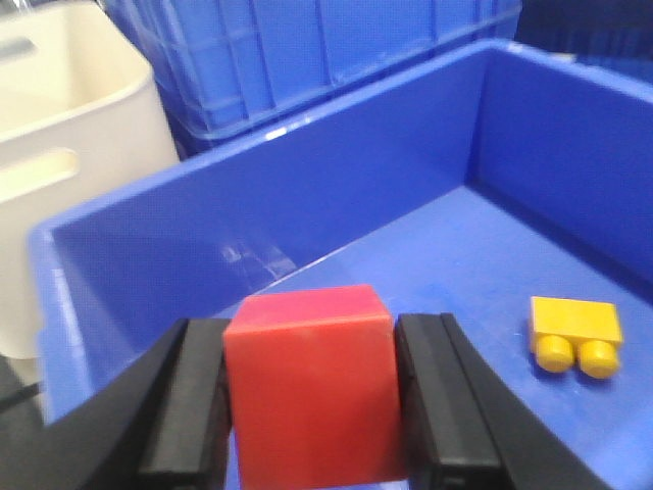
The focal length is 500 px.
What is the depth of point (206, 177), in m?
0.43
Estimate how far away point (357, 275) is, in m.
0.52
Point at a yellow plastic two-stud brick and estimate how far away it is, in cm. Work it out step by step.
Location: (569, 329)
Endpoints: (573, 361), (579, 300)
Span in pixels = √((579 − 573)² + (361 − 300)²) = 61 px
True span ≈ 5.0 cm
Depth = focal length × true span ÷ span in pixels = 500 × 5.0 ÷ 61 = 41.0 cm
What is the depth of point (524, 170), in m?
0.53
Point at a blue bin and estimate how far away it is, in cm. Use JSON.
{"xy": [476, 183], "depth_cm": 59.9}
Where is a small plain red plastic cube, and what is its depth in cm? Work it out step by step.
Location: (311, 368)
Endpoints: (231, 396), (397, 381)
Span in pixels = √((397 − 231)² + (396 − 381)²) = 167 px
True span ≈ 3.3 cm
Depth = focal length × true span ÷ span in pixels = 500 × 3.3 ÷ 167 = 9.9 cm
